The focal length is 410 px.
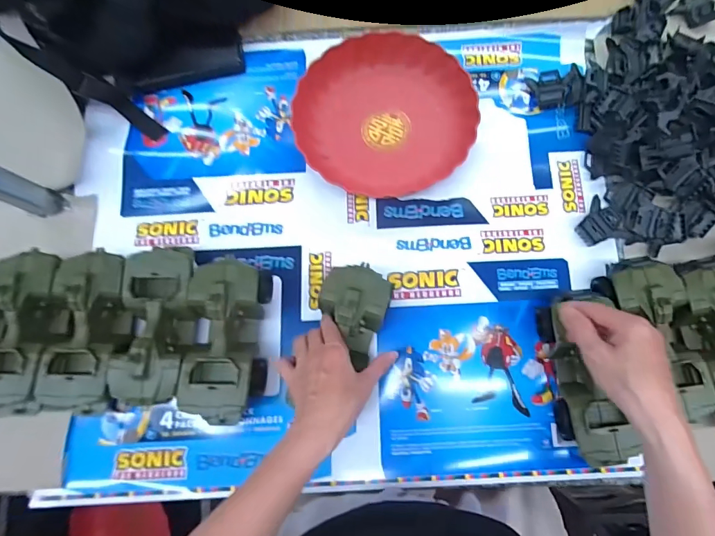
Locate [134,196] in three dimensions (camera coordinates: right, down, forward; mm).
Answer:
(-306, -100, 611)

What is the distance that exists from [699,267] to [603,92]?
26.2cm

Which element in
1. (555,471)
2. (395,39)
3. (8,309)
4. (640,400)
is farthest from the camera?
(395,39)

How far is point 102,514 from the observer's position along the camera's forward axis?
1.01 m

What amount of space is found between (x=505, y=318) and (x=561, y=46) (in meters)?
0.41

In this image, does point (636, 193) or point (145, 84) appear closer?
point (636, 193)

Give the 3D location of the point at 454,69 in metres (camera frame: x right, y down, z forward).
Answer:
(0.136, -0.274, 0.555)

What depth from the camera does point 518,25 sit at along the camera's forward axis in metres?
0.60

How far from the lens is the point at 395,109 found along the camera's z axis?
59.0 centimetres

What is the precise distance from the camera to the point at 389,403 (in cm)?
51.2

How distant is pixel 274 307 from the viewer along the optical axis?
556mm

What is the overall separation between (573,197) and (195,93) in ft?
1.86

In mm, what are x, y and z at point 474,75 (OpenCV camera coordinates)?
(174, -283, 587)

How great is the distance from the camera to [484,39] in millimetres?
599

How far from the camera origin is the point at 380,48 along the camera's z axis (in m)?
0.58

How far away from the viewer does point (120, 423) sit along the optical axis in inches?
21.58

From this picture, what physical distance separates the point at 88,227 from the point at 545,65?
27.15 inches

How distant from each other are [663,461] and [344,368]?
0.902ft

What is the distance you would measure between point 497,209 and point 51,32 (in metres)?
0.67

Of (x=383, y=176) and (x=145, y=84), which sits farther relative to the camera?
(x=145, y=84)

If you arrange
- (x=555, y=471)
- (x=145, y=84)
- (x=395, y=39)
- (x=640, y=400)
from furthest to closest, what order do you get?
(x=145, y=84) > (x=395, y=39) > (x=555, y=471) > (x=640, y=400)

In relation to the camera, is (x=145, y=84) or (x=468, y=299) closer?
(x=468, y=299)

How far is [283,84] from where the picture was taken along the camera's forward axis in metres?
0.63
